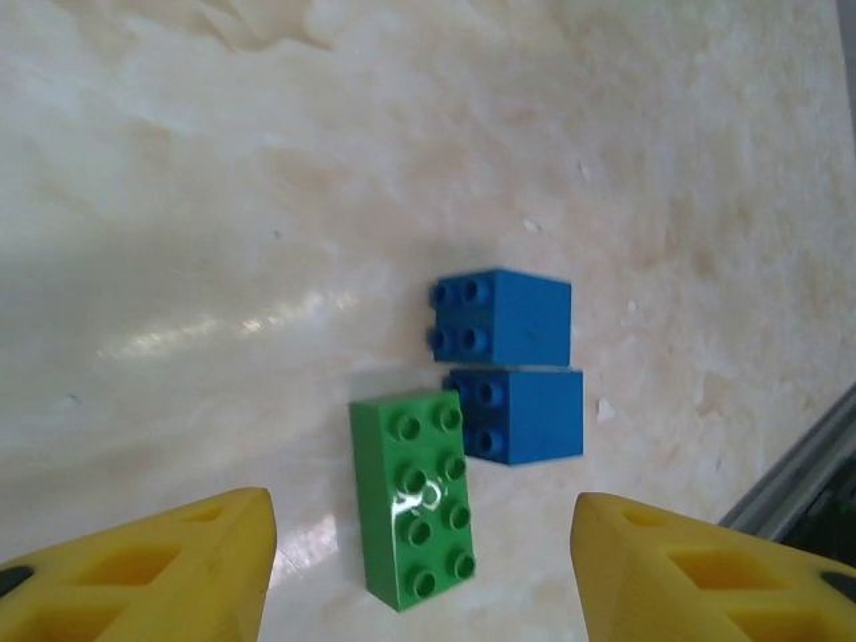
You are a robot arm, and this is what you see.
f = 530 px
How much reach is still needed along the approach axis to get level with the green lego located at (415, 495)? (in centimetres) 5.0
Must the jaws be moved left so they line up with the metal rail located at (803, 475)? no
50 cm forward along the gripper axis — would that still leave it short of the metal rail located at (803, 475)? no
